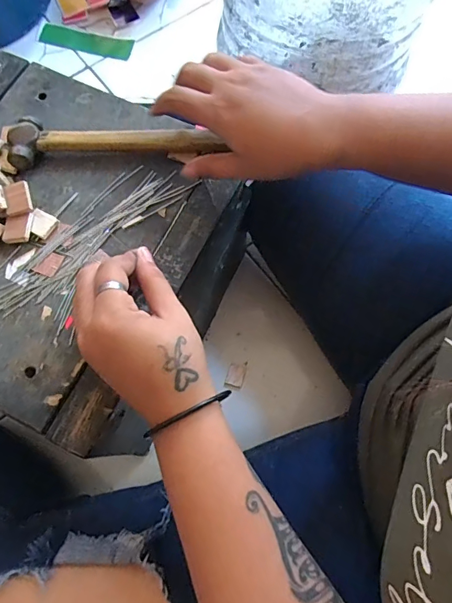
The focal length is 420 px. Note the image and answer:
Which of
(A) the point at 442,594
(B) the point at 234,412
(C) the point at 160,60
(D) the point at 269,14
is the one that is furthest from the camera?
(C) the point at 160,60

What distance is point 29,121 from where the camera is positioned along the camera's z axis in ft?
1.163

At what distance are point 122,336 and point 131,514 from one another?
0.183m

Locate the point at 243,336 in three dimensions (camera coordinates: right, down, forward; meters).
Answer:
(0.021, 0.044, 0.522)

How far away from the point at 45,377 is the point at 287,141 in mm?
236

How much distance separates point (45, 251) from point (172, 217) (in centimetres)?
10.4

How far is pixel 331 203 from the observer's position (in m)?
0.400

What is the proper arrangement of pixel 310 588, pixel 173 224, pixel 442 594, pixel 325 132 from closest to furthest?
pixel 442 594 → pixel 310 588 → pixel 325 132 → pixel 173 224

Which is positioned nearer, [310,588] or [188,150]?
[310,588]

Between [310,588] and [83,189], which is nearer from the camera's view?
[310,588]

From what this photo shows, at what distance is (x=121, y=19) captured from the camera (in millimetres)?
690

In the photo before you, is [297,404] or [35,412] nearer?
[35,412]

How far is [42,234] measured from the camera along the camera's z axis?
1.089ft

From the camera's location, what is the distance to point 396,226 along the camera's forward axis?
384 mm

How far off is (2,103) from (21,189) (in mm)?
118

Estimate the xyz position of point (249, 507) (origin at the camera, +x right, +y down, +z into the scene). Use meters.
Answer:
(0.013, 0.119, 0.240)

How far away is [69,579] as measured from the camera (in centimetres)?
30.2

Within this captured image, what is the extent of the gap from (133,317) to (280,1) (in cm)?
32.7

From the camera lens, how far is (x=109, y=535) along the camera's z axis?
0.320 metres

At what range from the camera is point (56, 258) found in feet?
1.073

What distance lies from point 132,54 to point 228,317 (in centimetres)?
46.3

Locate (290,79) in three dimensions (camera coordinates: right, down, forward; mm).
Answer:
(44, -152, 285)

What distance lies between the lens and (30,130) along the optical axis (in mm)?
349
